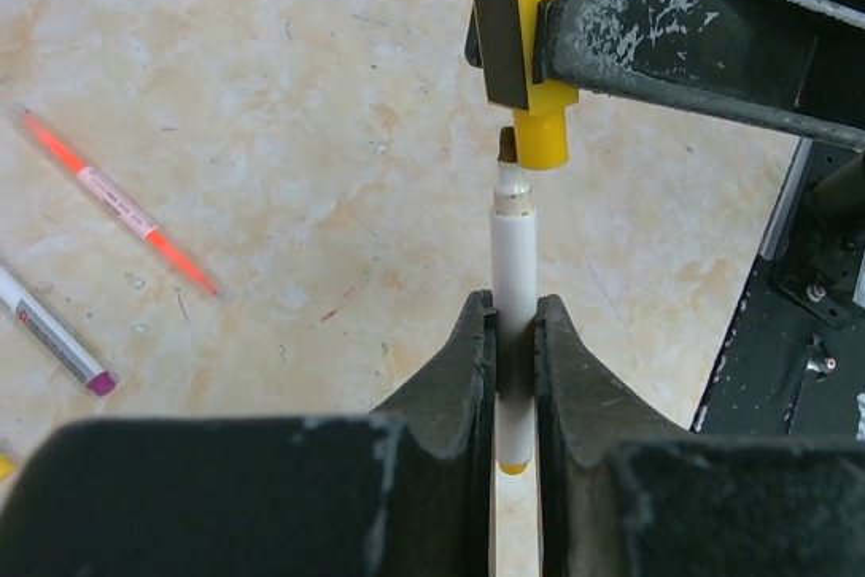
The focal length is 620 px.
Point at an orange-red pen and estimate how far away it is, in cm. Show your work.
Position in the image: (97, 183)
Endpoints: (21, 114), (218, 294)
Span in pixels = sqrt((218 - 21)**2 + (294 - 114)**2) = 267 px
True span ~ 14.2 cm
Depth = focal length * true span / span in pixels = 620 * 14.2 / 267 = 33.0 cm
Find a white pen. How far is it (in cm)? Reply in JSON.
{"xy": [26, 309], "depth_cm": 28.4}
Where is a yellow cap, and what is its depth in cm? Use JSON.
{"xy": [543, 142], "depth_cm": 10.2}
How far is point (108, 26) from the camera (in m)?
0.361
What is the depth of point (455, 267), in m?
0.381
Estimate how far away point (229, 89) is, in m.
0.373
